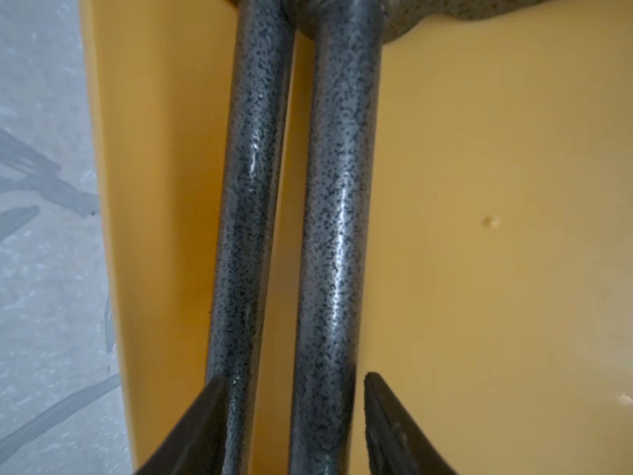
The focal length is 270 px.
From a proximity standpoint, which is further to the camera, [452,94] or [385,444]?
[452,94]

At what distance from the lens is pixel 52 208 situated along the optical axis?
0.220 m

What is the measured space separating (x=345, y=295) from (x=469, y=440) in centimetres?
9.5

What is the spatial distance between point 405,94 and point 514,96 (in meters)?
0.033

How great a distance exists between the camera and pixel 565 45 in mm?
83

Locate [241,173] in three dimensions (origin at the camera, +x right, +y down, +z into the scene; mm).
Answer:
(-27, -21, 91)

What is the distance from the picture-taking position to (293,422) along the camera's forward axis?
86 millimetres

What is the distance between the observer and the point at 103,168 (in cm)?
8.5

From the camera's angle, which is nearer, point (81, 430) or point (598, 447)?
point (598, 447)

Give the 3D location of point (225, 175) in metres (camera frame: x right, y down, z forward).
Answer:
(-0.034, -0.021, 0.095)

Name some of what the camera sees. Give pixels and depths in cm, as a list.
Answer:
- small hoe [332,206]: 7.8 cm

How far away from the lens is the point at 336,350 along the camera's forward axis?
3.18 inches

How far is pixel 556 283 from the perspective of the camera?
9.5 centimetres

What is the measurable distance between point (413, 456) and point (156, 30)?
0.452 ft

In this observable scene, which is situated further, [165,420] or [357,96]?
[165,420]

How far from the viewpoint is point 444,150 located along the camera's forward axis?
0.101 metres

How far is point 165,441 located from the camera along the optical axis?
0.064m
